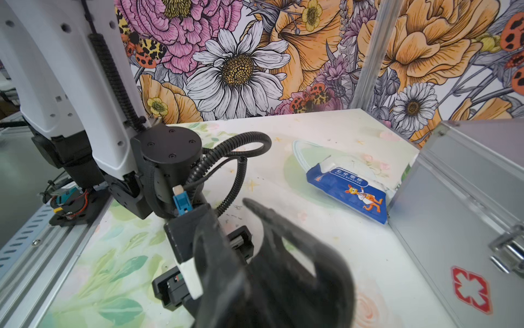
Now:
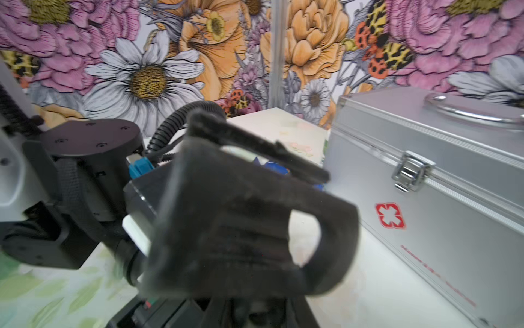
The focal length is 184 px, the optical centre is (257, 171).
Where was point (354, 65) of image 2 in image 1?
[489, 72]
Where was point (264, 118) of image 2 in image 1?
[342, 119]
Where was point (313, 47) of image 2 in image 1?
[429, 42]
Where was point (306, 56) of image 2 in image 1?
[415, 53]
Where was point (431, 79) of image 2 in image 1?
out of view
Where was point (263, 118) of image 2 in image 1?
[340, 119]
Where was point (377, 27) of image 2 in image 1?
out of view
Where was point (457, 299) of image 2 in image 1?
out of view
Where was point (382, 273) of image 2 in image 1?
out of view
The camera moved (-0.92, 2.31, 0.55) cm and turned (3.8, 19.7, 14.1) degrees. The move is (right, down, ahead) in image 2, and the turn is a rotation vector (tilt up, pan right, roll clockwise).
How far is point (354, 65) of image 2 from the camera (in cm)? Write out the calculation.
Same point in image 1: (489, 72)
Lens distortion: small, but non-square pixels can throw off triangulation
Depth ≈ 47.0 cm
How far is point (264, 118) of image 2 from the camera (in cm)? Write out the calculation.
Same point in image 1: (342, 119)
Lens distortion: small
Corrected for the turn = (342, 119) rotated by (-3.8, -19.7, -14.1) degrees = (261, 126)
Parallax in y = 126 − 118 = 8 px, too small to triangulate
Depth ≈ 64.3 cm
